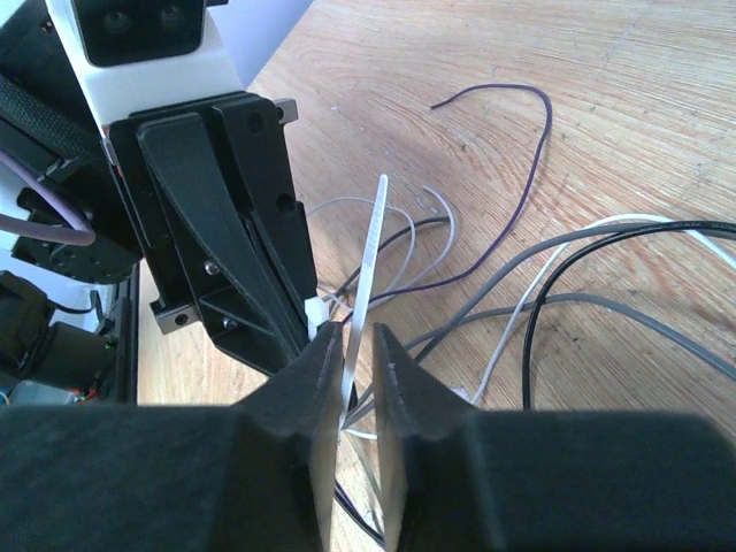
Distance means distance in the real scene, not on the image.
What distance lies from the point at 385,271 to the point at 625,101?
0.458ft

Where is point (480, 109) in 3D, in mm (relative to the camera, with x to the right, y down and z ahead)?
(64, -99, 262)

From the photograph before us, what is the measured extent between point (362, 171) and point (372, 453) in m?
0.19

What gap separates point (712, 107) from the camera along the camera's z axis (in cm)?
16.9

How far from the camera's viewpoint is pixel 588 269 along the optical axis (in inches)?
6.83

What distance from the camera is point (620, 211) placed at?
0.18 m

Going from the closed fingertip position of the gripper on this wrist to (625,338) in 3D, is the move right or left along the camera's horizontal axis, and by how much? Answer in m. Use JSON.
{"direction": "right", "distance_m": 0.093}

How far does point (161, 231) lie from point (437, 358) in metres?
0.13

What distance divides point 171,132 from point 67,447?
14.9cm

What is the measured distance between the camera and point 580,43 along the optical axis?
0.757 feet

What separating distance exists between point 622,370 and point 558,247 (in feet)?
0.19

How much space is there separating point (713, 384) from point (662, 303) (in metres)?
0.03

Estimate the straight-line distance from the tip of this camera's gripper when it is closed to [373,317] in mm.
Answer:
96

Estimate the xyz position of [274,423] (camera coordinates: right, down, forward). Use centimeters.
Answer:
(-1.5, 2.2, 6.8)

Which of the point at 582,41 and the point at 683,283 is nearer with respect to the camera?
the point at 683,283

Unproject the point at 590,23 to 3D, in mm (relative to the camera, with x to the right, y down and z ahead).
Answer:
(114, -133, 232)

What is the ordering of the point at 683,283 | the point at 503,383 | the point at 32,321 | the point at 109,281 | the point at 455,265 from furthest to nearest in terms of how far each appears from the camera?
the point at 32,321, the point at 109,281, the point at 455,265, the point at 503,383, the point at 683,283

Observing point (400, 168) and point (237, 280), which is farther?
point (400, 168)

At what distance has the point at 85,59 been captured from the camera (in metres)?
0.15

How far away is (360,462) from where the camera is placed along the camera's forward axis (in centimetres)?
20.6

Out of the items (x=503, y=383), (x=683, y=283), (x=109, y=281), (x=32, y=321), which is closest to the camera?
(x=683, y=283)

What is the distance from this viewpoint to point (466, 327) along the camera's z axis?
0.658ft

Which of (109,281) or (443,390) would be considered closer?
(443,390)

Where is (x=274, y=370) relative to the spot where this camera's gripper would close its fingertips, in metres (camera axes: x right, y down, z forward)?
(-0.033, 0.019, 0.033)

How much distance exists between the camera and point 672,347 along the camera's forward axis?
0.468ft

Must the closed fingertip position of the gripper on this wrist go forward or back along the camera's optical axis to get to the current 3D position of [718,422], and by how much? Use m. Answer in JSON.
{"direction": "back", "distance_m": 0.022}

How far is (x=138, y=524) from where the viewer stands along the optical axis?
0.03 meters
